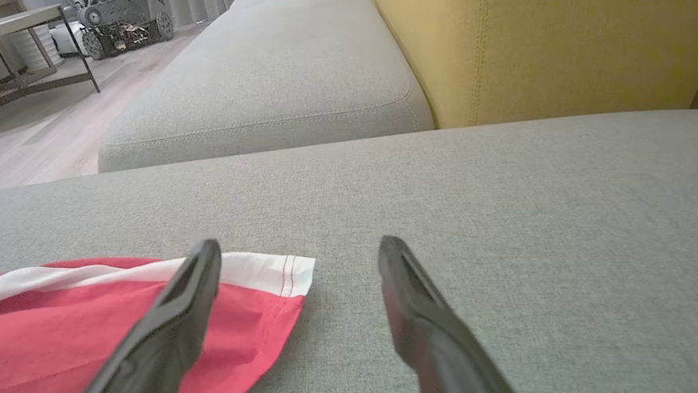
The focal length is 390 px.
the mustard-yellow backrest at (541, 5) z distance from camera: 472 mm
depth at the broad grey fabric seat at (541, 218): 276 mm
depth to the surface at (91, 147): 1441 mm
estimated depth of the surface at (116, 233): 307 mm
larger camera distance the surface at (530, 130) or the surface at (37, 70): the surface at (37, 70)
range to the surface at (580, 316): 213 mm
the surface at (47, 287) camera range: 189 mm
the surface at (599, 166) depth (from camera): 329 mm
